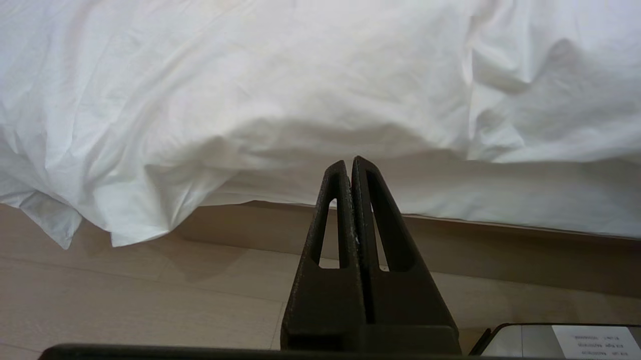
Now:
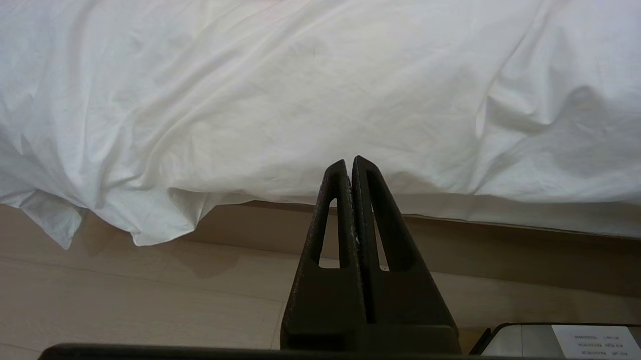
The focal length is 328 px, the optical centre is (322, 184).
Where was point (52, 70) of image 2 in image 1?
[50, 69]
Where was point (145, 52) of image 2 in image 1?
[143, 51]
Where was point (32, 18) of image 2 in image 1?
[30, 17]
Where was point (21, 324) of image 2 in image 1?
[21, 324]
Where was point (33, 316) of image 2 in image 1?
[33, 316]
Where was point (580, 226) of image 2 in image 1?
[580, 225]
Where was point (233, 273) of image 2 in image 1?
[232, 273]
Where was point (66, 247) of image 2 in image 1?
[65, 246]
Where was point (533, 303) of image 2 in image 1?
[533, 303]
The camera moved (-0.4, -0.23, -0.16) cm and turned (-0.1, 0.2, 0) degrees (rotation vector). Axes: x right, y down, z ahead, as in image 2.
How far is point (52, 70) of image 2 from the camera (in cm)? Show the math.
Match in image 1: (50, 69)
Lens distortion: small
With the camera's turn undone = (50, 69) rotated by (0.1, -0.2, 0) degrees = (48, 68)
Disparity in x = 48 − 52 = -4 px, too small to triangulate
Depth by eye ≈ 43.5 cm
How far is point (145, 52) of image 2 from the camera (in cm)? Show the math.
Match in image 1: (143, 51)
Lens distortion: small
With the camera's turn undone = (143, 51) rotated by (0.1, -0.2, 0) degrees = (141, 50)
Disparity in x = 141 − 145 = -4 px, too small to triangulate
Depth by eye ≈ 41.4 cm
